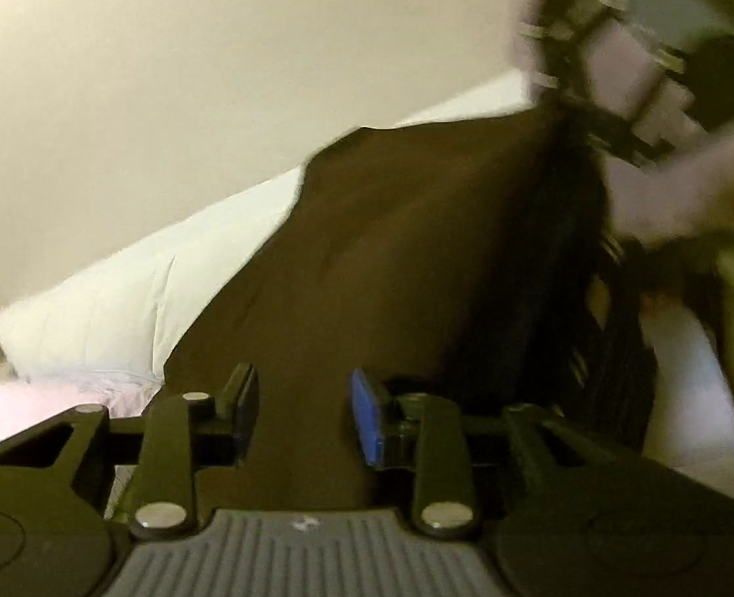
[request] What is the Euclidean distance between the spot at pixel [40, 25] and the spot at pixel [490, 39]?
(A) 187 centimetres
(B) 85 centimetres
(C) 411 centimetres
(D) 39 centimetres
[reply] B
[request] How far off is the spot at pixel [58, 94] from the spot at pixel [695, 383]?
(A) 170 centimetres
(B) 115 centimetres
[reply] B
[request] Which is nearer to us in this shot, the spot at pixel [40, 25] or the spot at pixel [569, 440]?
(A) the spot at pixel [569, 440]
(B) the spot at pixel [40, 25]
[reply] A
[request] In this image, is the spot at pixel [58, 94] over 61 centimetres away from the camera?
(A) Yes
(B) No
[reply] A
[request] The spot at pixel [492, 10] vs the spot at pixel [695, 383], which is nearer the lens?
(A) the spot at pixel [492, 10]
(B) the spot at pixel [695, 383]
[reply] B
